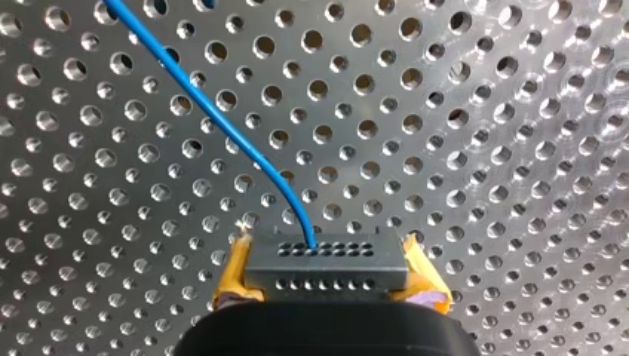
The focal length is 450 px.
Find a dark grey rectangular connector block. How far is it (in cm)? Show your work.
Position in the image: (355, 269)
Endpoints: (247, 267), (407, 267)
Size in the image = 407 - 247 = 160 px
Physical size ~ 4.0 cm
Depth = focal length * physical size / size in the image = 450 * 4.0 / 160 = 11.2 cm
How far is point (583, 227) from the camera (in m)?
0.23
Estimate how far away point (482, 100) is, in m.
0.20
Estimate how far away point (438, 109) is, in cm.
19.8
